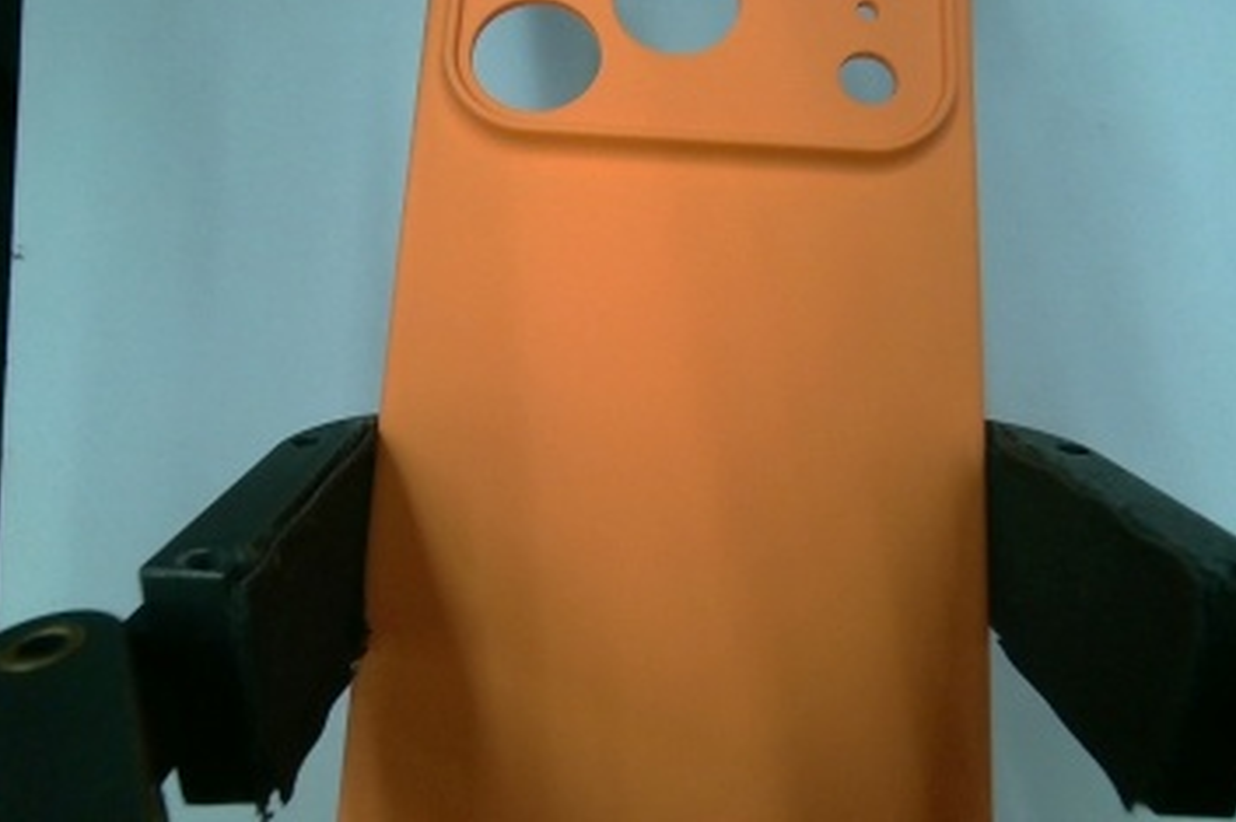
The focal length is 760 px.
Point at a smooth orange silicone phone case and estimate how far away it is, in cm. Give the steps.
Location: (677, 568)
Opposite edges: (386, 402), (978, 402)
Span in pixels = 978 - 386 = 592 px
Actual span: about 6.4 cm
Depth = focal length * actual span / span in pixels = 760 * 6.4 / 592 = 8.2 cm
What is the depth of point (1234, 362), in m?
0.168
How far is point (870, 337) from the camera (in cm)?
8.2
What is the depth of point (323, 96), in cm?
18.6
